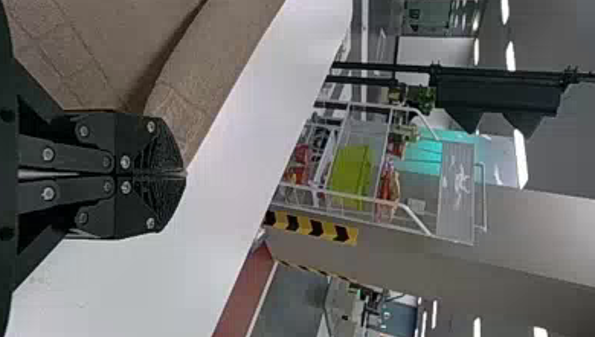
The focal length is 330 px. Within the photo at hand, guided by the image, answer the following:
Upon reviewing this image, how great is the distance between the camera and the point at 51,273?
251mm

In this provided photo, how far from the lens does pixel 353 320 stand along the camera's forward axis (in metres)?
7.996

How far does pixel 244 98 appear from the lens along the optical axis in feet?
1.658

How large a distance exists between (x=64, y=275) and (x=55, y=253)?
0.072 feet

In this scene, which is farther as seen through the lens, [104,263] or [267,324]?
[267,324]

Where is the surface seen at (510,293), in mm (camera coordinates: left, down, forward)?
(-1454, 856, 2246)

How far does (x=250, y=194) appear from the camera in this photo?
571 millimetres

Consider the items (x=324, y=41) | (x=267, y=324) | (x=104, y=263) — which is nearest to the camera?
(x=104, y=263)

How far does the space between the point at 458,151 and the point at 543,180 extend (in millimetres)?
3209

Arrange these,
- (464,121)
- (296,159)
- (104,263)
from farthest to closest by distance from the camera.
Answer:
(464,121)
(296,159)
(104,263)

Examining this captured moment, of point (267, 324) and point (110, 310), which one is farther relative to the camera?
point (267, 324)

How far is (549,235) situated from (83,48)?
2658mm

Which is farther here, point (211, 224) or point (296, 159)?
point (296, 159)

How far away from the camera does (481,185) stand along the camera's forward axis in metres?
2.308

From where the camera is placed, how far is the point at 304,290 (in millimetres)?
4751

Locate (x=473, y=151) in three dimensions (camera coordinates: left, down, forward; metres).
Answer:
(-1.110, -0.106, 2.089)

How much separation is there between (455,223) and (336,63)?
1.339 m

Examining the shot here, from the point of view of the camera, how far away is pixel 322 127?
2.490m

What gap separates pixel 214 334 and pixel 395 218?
1.536 meters

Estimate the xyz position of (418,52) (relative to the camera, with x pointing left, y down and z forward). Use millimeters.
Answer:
(-3723, -3567, 10216)

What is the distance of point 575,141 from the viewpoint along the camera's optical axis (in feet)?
12.694

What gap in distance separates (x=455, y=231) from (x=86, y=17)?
192.7cm

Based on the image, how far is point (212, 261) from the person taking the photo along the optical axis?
483 mm
